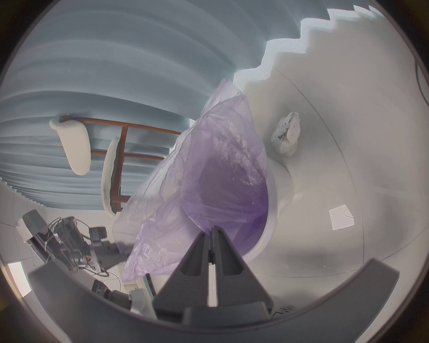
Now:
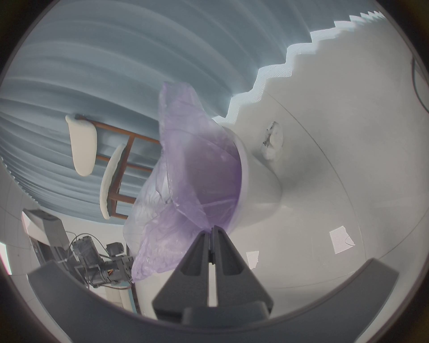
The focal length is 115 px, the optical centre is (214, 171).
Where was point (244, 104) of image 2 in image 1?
[251, 83]
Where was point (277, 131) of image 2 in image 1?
[295, 124]
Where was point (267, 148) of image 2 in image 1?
[281, 142]
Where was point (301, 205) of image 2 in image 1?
[311, 205]
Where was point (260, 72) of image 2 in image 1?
[269, 46]
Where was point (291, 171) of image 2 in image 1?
[304, 168]
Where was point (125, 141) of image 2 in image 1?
[118, 132]
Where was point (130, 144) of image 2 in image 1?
[125, 134]
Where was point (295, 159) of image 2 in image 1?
[310, 155]
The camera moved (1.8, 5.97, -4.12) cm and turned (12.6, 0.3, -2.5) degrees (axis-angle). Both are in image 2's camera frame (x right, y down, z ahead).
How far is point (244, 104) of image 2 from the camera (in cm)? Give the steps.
Same point in image 1: (251, 83)
Lens distortion: too large to triangulate
Estimated depth ≈ 48.2 cm
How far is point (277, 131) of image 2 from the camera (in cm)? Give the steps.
Same point in image 1: (295, 124)
Lens distortion: too large to triangulate
Estimated depth ≈ 28.4 cm
